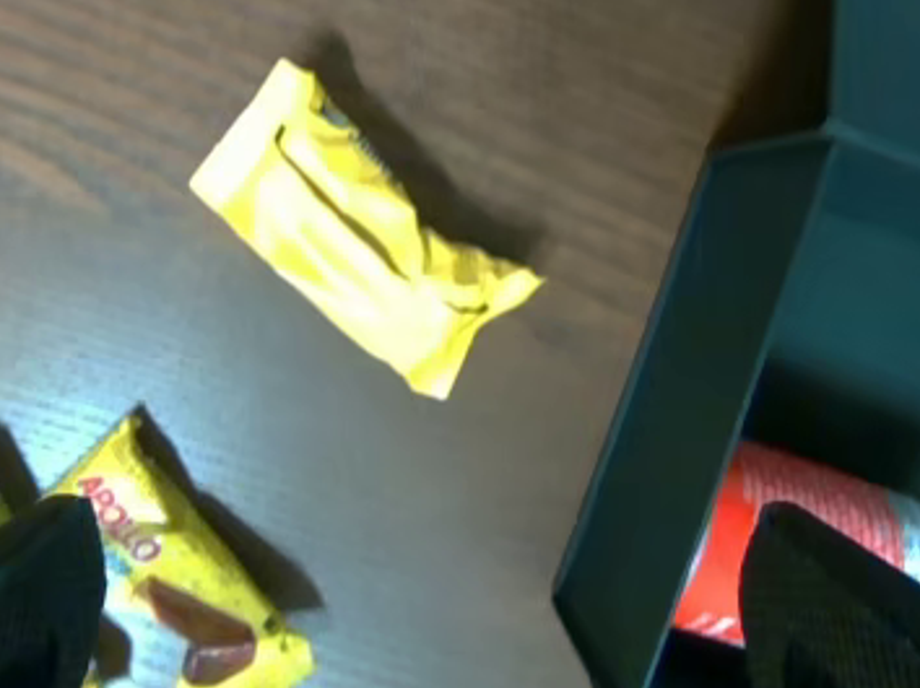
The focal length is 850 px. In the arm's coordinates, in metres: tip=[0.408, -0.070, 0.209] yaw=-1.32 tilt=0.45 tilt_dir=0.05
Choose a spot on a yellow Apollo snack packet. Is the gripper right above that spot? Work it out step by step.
Yellow Apollo snack packet: pixel (406, 286)
Going straight down, the gripper lands at: (358, 336)
Error right in the picture ≈ 0.015 m
Error up in the picture ≈ 0.018 m
Picture right, in the arm's axes = (cos(yaw), sin(yaw)) = (cos(-1.32), sin(-1.32)) = (0.248, -0.969)
Picture up, in the arm's axes = (-sin(yaw), cos(yaw)) = (0.969, 0.248)
Move = error right × picture right + error up × picture up = 0.015 × (0.248, -0.969) + 0.018 × (0.969, 0.248) = (0.021, -0.010) m
New position = tip + move = (0.408, -0.070) + (0.021, -0.010) = (0.429, -0.080) m
Length of the move = √(0.021² + (-0.010)²) = 0.023 m
Lined up (within 0.02 m)? 0.023 ≥ 0.02, so no
